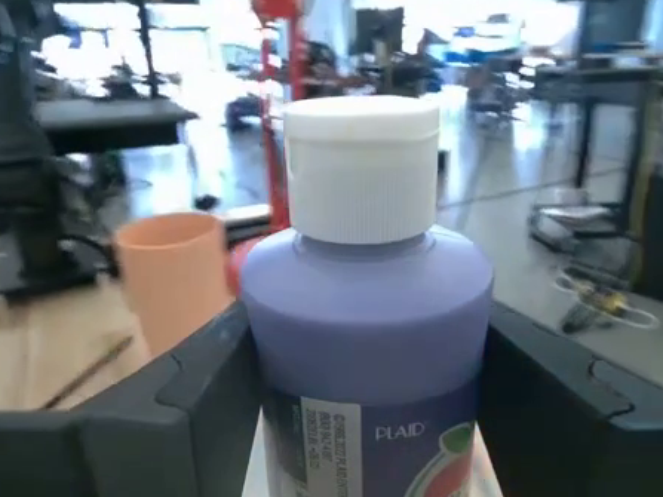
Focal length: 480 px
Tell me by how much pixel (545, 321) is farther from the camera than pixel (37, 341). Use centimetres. 154.9 cm
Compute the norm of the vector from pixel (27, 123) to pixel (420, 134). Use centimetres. 56.7 cm
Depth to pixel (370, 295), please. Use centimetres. 7.6 cm
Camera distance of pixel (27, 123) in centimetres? 51.2 cm
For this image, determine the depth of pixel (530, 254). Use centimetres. 263.1 cm
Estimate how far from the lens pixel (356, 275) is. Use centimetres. 7.9 cm
